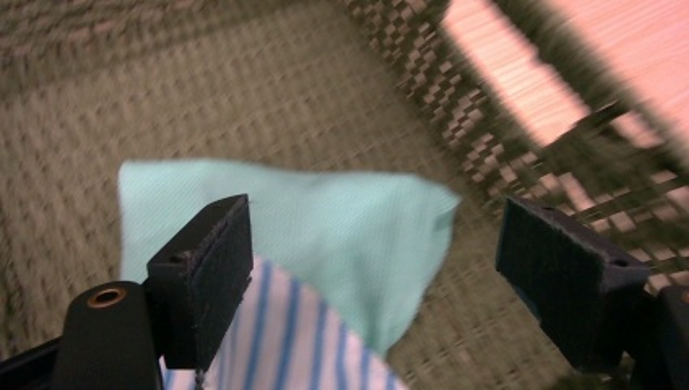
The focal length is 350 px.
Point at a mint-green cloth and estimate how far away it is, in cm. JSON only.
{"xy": [353, 229], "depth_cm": 20.4}
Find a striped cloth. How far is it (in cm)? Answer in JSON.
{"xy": [290, 348], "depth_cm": 18.3}
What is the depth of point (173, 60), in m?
0.244
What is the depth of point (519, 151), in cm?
16.9
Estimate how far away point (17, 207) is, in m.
0.200
